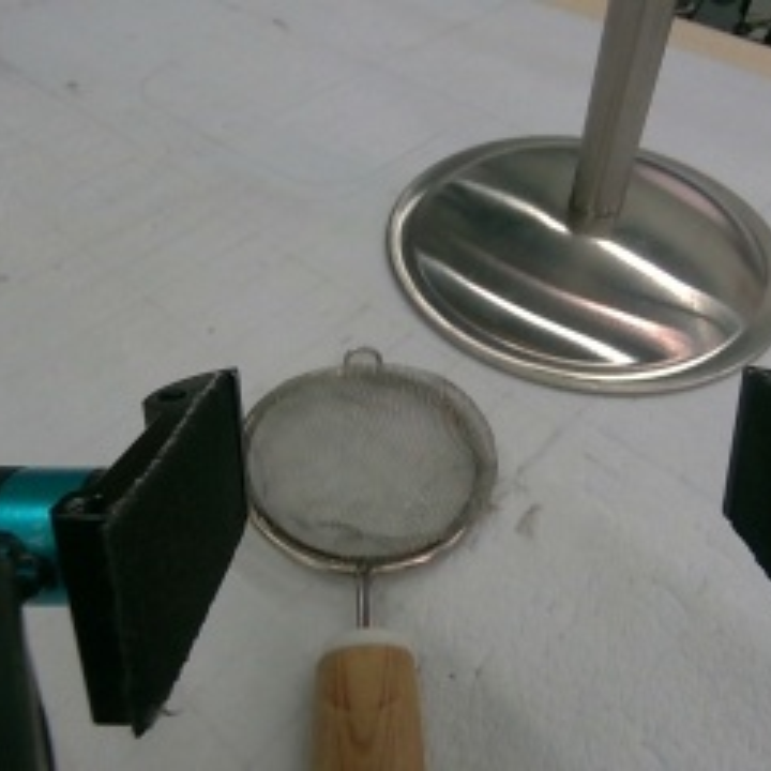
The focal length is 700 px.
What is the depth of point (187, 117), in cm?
31.8
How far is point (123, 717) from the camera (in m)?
0.068
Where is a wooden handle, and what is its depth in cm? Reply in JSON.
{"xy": [367, 711], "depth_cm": 13.8}
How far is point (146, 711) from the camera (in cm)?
7.0
